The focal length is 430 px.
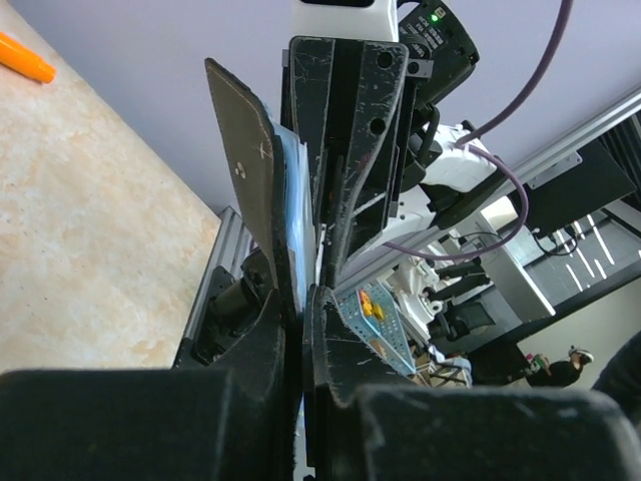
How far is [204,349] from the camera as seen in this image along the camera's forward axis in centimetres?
53.1

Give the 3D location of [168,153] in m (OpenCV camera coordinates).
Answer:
(-0.285, -0.162, 0.800)

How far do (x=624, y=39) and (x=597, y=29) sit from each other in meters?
0.05

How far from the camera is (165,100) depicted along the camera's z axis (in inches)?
29.71

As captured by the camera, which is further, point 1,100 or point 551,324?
point 551,324

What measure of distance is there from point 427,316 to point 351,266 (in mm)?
714

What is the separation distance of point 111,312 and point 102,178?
211 mm

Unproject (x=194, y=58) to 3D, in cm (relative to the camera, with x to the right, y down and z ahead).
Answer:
(-21.4, -30.9, 72.5)

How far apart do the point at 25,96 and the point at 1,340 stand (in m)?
0.35

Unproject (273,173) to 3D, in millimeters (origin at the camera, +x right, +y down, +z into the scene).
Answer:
(-13, -18, 117)

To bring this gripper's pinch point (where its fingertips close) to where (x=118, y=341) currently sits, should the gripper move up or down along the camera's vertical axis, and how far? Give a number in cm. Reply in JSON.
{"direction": "down", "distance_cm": 8.4}

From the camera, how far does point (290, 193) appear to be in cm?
11.9

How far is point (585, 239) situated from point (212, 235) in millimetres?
4685

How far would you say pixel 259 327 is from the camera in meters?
0.11

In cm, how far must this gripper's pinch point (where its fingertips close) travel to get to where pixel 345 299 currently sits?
81.2

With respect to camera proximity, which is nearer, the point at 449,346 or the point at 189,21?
the point at 189,21

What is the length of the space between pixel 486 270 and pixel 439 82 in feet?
3.20

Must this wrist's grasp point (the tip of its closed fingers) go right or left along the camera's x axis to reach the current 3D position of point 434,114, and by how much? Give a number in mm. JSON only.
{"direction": "right", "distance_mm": 97}

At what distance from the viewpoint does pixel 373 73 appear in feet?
0.69

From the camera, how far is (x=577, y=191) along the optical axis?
0.94m

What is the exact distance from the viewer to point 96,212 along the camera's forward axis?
0.52 metres

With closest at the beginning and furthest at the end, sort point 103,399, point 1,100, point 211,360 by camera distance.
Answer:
1. point 103,399
2. point 211,360
3. point 1,100

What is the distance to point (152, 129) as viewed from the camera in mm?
777

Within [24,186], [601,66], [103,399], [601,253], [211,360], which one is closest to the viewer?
[103,399]

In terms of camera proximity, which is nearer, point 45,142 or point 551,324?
point 45,142

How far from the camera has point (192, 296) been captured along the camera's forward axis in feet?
1.93

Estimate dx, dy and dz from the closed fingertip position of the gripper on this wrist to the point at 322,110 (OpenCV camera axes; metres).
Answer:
(0.006, -0.083, 0.063)
